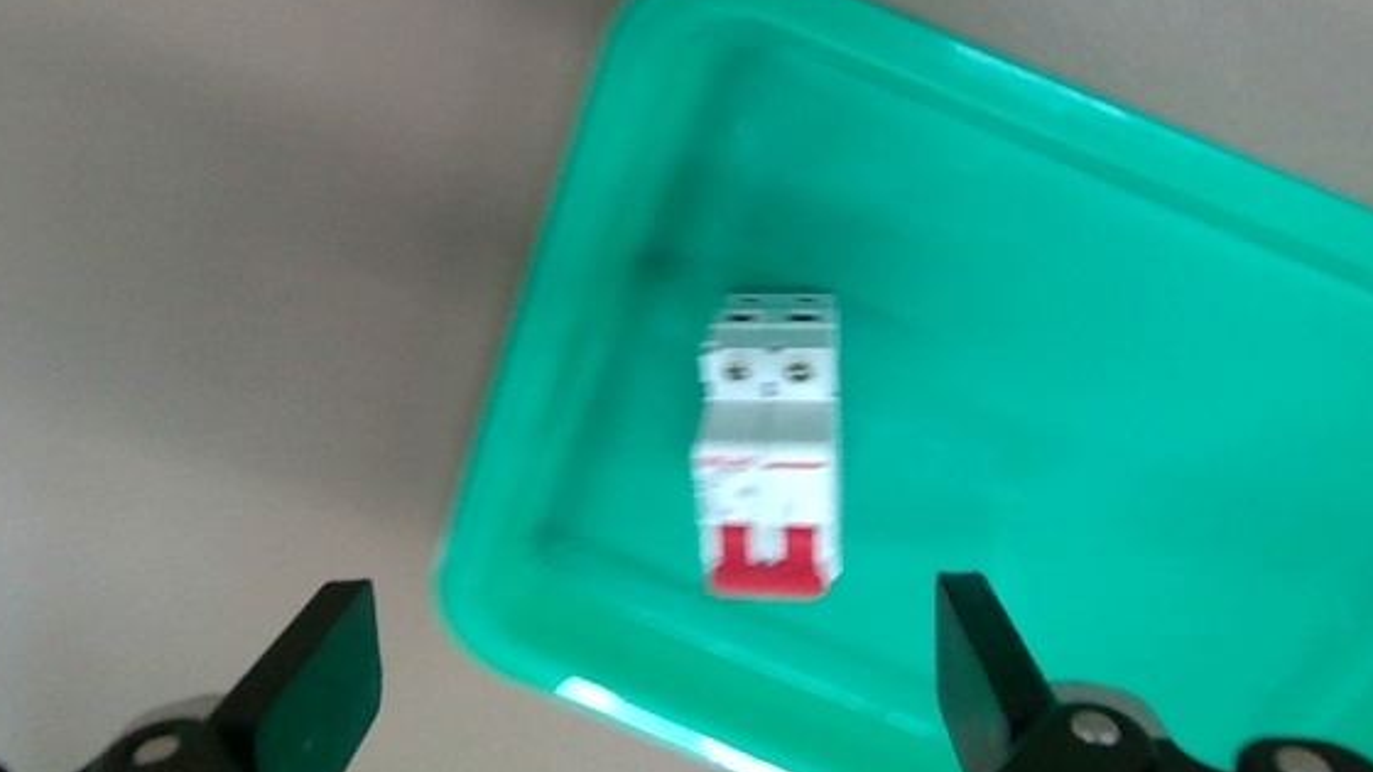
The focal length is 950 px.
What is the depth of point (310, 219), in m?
0.318
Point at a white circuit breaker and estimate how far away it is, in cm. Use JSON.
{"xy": [766, 457], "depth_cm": 24.6}
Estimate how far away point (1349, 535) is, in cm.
30.1
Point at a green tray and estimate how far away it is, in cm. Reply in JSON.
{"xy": [1173, 390], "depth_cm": 29.3}
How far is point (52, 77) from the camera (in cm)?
31.3
